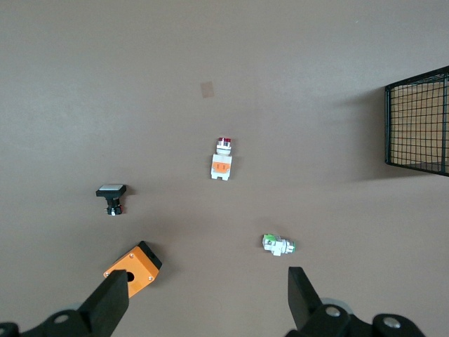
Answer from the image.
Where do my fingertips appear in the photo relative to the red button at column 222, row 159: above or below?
Below.
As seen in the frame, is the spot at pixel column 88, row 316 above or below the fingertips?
Below.
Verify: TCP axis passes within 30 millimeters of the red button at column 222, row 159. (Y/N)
N.
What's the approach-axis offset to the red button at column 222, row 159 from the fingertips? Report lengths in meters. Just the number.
0.378
